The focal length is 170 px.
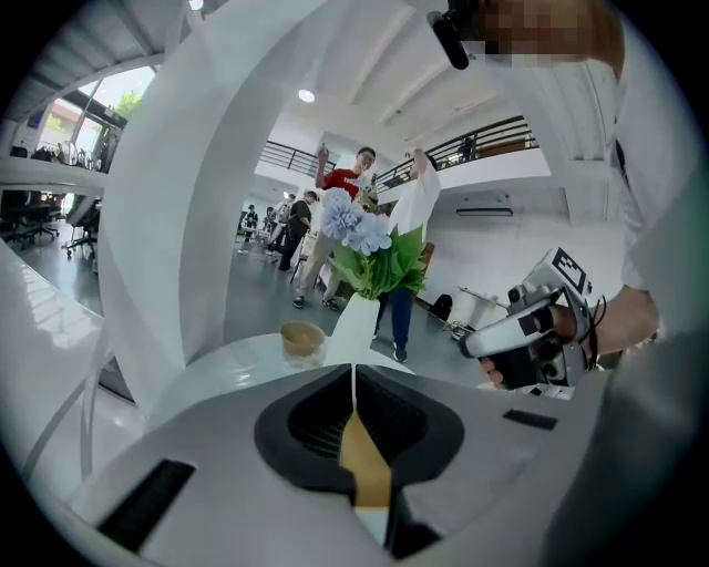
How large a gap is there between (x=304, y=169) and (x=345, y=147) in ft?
4.80

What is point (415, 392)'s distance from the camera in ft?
0.22

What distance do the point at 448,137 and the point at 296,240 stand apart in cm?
468.8

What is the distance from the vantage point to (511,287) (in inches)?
87.10

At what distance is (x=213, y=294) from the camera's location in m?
0.32

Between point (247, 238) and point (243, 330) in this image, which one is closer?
point (243, 330)

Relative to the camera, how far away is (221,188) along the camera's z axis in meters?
0.23

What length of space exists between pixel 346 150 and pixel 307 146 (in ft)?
3.85

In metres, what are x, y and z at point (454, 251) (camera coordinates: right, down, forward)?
(2.121, -0.666, 3.209)

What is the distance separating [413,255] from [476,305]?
322.2cm

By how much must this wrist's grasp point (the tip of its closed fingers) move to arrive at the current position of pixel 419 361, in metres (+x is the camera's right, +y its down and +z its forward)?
(0.607, 0.689, 1.337)

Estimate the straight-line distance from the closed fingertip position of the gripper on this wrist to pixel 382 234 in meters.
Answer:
0.16

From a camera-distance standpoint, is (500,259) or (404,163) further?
(404,163)

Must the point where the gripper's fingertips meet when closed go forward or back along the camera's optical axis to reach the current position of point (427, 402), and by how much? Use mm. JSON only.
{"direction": "back", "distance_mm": 51}

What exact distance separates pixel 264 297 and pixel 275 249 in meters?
1.88

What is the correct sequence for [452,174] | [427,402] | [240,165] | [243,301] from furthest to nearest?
[452,174], [243,301], [240,165], [427,402]

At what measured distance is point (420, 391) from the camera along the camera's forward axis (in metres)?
0.07

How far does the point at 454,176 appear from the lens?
2321mm

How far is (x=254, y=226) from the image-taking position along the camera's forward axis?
3.92m

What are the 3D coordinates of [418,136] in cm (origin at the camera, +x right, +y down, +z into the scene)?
(198.3, -456.6, 404.0)

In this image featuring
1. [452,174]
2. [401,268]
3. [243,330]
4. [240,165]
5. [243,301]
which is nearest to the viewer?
[401,268]

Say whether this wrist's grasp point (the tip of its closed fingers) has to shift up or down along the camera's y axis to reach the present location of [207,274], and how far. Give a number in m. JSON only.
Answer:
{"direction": "up", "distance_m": 0.072}

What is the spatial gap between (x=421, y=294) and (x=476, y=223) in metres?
1.97

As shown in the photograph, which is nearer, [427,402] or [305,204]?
[427,402]

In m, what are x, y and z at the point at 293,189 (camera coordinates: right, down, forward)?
(-1.769, -2.707, 4.327)

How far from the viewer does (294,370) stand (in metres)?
0.33

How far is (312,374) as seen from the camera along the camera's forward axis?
89mm
